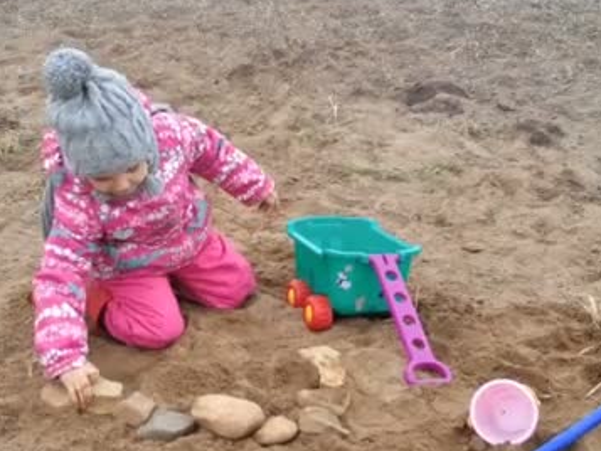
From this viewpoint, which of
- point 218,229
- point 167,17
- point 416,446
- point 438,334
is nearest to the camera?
point 416,446

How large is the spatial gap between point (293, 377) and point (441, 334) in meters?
0.47

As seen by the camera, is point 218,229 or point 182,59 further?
point 182,59

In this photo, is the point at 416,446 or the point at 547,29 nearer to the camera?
the point at 416,446

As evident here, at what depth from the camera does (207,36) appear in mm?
5200

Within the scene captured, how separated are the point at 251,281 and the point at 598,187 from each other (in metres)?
1.40

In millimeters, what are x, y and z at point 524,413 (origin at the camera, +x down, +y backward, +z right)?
(431, -2465, 513)

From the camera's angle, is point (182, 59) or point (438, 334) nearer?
point (438, 334)

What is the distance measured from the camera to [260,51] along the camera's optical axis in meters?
5.00

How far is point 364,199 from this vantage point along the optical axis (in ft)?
12.2

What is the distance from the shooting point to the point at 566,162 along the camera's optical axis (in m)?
3.99

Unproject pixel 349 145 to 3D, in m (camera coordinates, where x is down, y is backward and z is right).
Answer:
(-0.31, -4.11, 0.19)

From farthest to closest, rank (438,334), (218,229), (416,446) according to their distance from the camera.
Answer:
(218,229), (438,334), (416,446)

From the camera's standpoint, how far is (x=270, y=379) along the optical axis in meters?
2.73

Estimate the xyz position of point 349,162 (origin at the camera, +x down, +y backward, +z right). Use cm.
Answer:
(-24, -399, 18)

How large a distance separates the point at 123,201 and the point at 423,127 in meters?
1.77

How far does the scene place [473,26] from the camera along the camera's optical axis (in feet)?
17.4

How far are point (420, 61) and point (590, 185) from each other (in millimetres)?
1313

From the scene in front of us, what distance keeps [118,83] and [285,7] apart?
9.99 ft

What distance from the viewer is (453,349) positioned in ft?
9.39

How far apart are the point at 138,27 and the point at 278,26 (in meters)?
0.71

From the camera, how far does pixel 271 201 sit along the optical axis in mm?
3183

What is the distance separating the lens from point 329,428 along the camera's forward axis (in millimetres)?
2512
